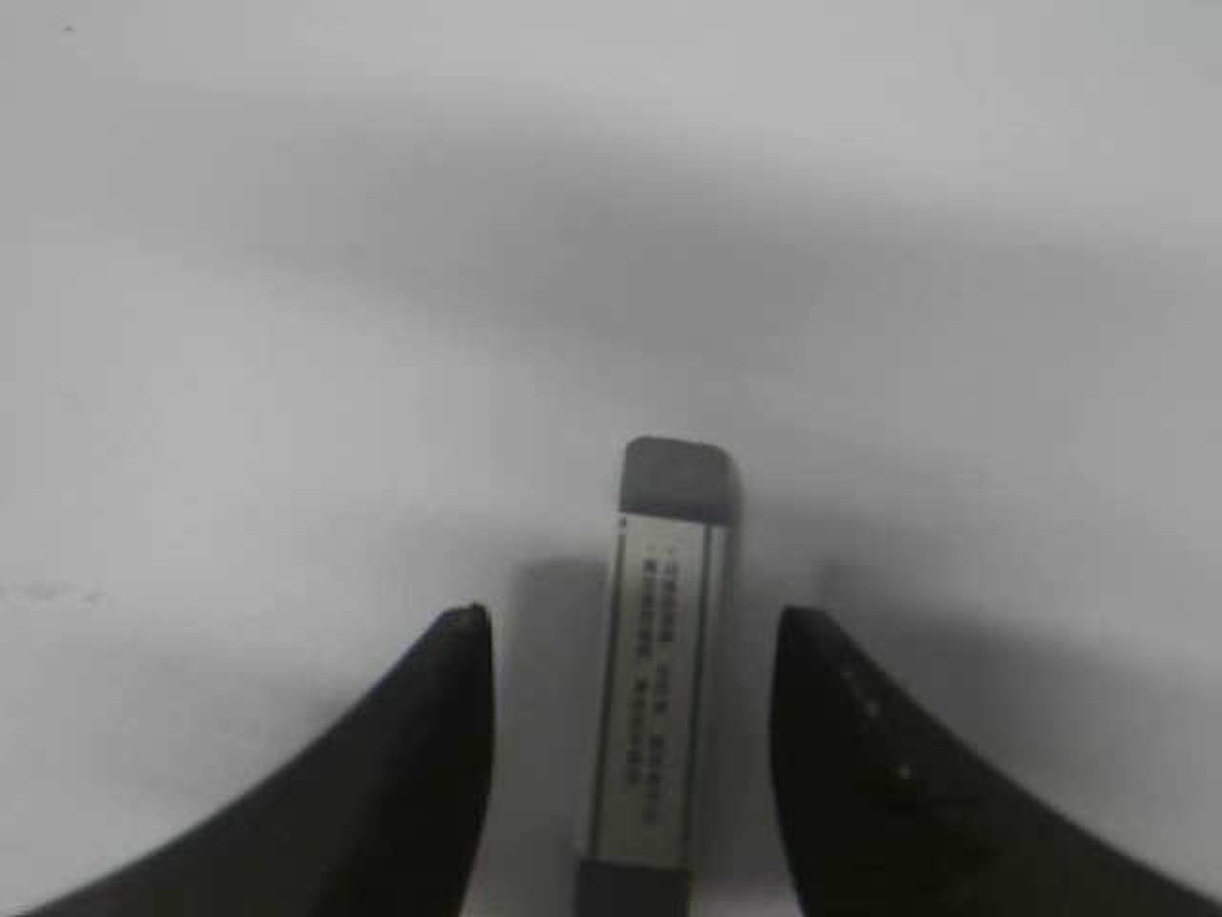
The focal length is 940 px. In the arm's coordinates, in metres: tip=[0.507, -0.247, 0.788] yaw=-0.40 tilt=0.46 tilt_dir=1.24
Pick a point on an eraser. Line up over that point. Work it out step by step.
Eraser: at (659, 667)
Spot straight below the gripper: (629, 663)
Error right in the picture ≈ 0.004 m
Error up in the picture ≈ 0.000 m
Picture right, in the arm's axes = (cos(yaw), sin(yaw)) = (cos(-0.40), sin(-0.40)) = (0.921, -0.389)
Picture up, in the arm's axes = (-sin(yaw), cos(yaw)) = (0.389, 0.921)
Move = error right × picture right + error up × picture up = 0.004 × (0.921, -0.389) + 0.000 × (0.389, 0.921) = (0.004, -0.002) m
Target = tip + move = (0.507, -0.247) + (0.004, -0.002) = (0.511, -0.249) m
Distance to move = √(0.004² + (-0.002)²) = 0.004 m
Lined up before moving (within 0.02 m)? 0.004 < 0.02, so yes
